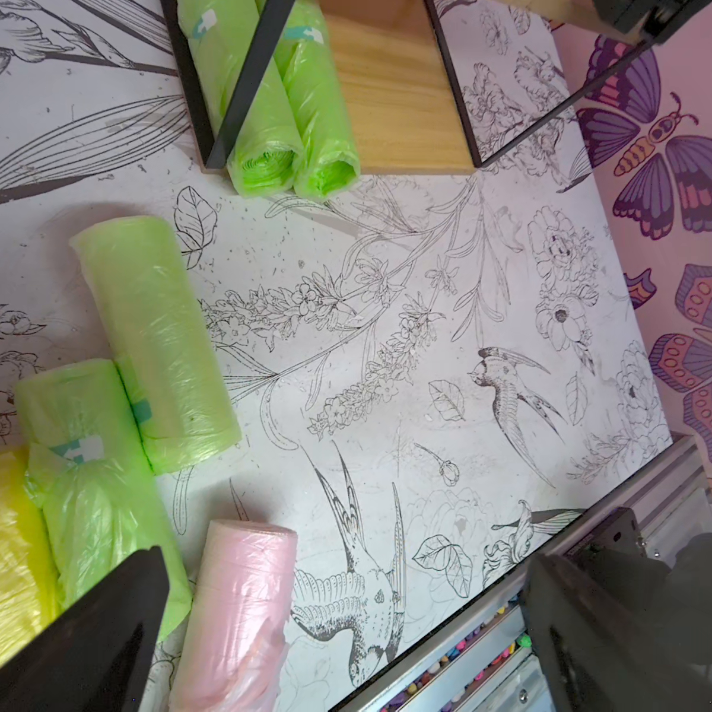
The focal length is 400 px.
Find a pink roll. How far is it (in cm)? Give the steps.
Pixel: (232, 658)
Edges: (192, 612), (282, 630)
Apparent size = √((282 − 192)² + (630 − 612)²) = 92 px
Actual size ≈ 4.9 cm
Distance from the camera = focal length × actual size ÷ apparent size = 400 × 4.9 ÷ 92 = 21.3 cm
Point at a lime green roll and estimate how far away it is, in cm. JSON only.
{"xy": [259, 174], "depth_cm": 27.7}
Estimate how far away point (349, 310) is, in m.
0.33
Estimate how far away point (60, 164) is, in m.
0.25
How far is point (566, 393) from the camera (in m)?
0.45
